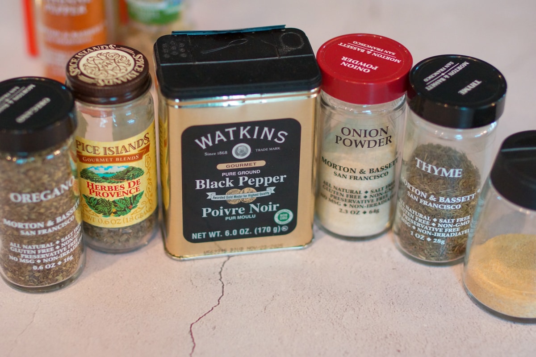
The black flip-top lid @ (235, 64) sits 57 centimetres from the camera.
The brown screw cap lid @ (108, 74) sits 56 centimetres from the camera.
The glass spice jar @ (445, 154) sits 58 centimetres from the camera.
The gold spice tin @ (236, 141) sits 58 centimetres from the camera.
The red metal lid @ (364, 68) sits 58 centimetres from the camera.
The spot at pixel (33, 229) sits 56 centimetres from the camera.
